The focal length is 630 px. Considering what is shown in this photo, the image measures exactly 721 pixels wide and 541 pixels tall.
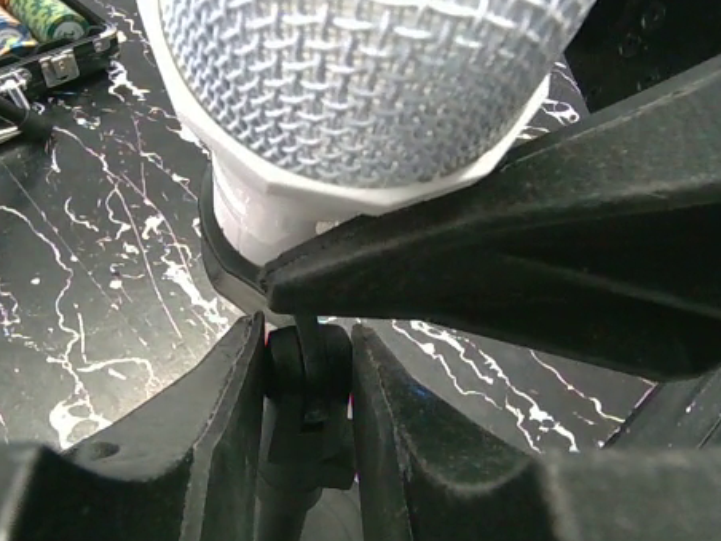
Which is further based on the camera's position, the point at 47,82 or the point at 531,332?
the point at 47,82

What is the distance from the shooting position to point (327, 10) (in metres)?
0.064

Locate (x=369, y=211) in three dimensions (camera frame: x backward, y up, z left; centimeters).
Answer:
(-8.9, 0.8, -0.1)

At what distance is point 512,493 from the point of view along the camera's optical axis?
0.140ft

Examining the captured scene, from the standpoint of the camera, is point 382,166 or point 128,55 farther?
point 128,55

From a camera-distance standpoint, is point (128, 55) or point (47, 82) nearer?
point (47, 82)

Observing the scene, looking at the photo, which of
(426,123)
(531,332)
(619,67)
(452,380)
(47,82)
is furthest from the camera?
(47,82)

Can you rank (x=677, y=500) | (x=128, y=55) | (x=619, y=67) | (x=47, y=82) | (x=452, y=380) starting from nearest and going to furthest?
(x=677, y=500) → (x=619, y=67) → (x=452, y=380) → (x=47, y=82) → (x=128, y=55)

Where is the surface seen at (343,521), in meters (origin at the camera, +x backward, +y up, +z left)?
(-0.300, -0.120, 0.008)

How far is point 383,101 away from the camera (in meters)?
0.072

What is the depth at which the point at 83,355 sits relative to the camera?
0.340 meters

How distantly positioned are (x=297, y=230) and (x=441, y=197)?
0.95 inches

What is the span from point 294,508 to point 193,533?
137 mm

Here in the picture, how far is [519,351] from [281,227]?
0.993ft

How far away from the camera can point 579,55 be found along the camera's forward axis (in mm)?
149

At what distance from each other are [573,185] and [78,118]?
0.478 meters

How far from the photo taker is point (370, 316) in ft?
0.364

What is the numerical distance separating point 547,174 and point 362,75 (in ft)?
0.098

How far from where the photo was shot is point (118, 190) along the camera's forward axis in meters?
0.427

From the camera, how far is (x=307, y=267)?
0.327ft

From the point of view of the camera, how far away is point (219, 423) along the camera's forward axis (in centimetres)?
8.5

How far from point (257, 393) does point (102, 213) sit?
1.087ft

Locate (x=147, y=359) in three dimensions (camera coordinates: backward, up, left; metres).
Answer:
(-0.344, -0.050, 0.120)
